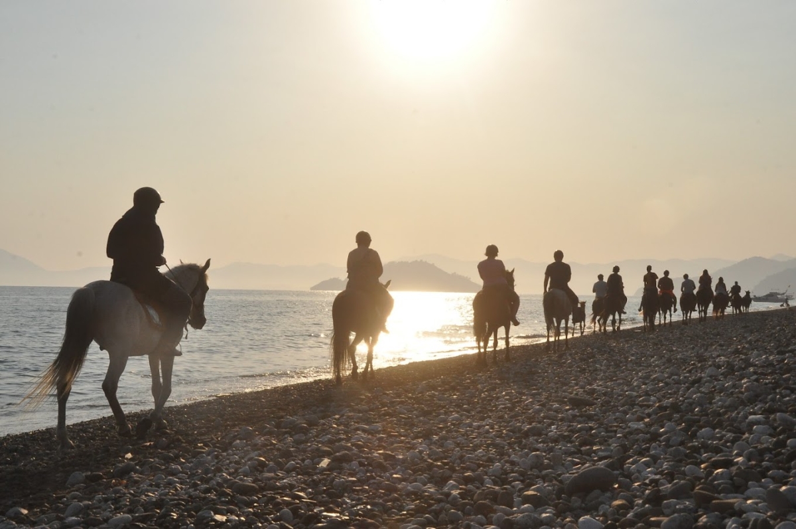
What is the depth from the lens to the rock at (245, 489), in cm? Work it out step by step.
Edge pixels: (231, 487), (258, 490)
Physical size parallel to the image plane: about 25.8 cm
Size in the image = sqrt((258 - 231)^2 + (490 - 487)^2) = 27 px
Focal length: about 660 px
Depth = focal length * physical size / size in the image = 660 * 25.8 / 27 = 630.7 cm
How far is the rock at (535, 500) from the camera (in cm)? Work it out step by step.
Edge pixels: (521, 495), (547, 504)
Physical size parallel to the image plane: about 23.1 cm
Size in the image = sqrt((547 - 521)^2 + (504 - 495)^2) = 28 px
Depth = focal length * physical size / size in the image = 660 * 23.1 / 28 = 544.5 cm
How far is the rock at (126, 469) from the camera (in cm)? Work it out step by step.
Edge pixels: (113, 475), (135, 464)
Physical size parallel to the image plane: about 26.2 cm
Size in the image = sqrt((135 - 113)^2 + (475 - 464)^2) = 25 px
Depth = focal length * physical size / size in the image = 660 * 26.2 / 25 = 691.7 cm
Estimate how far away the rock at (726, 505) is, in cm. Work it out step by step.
Edge pixels: (710, 503), (739, 501)
Physical size parallel to the image plane: about 21.2 cm
Size in the image = sqrt((739 - 710)^2 + (503 - 501)^2) = 29 px
Depth = focal length * physical size / size in the image = 660 * 21.2 / 29 = 482.5 cm
